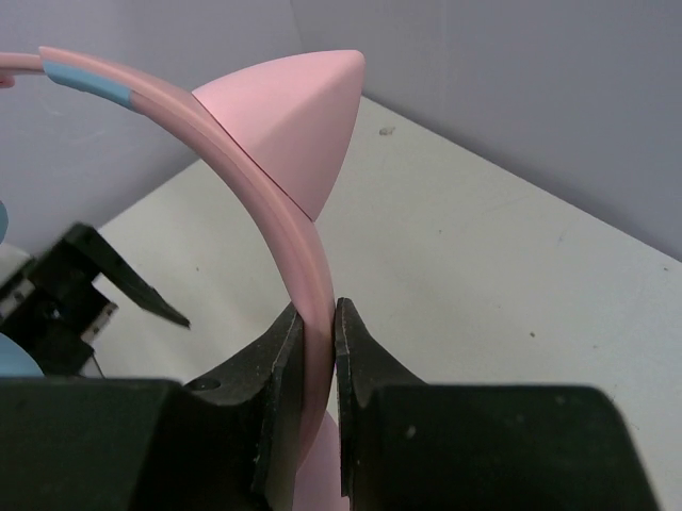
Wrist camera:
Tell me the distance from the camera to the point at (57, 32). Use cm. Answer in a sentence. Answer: In camera coordinates, the point at (57, 32) has a depth of 63.3 centimeters.
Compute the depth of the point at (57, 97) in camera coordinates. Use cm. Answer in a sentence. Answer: From the lens, the point at (57, 97) is about 68.0 centimeters away.
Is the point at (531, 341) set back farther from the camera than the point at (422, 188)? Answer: No
